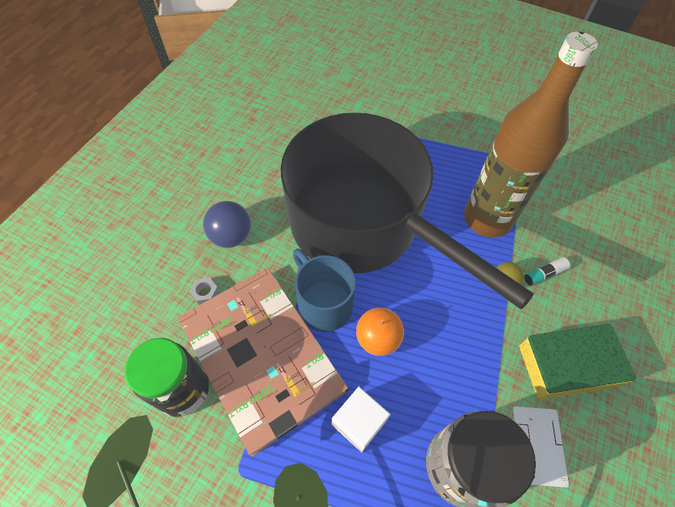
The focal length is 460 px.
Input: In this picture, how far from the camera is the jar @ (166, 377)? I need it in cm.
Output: 47.5
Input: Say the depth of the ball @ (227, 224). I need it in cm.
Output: 62.4
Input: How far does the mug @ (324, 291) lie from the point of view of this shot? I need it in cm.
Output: 63.9
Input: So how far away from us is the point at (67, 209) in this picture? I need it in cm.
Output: 70.6
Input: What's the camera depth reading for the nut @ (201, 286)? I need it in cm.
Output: 63.6
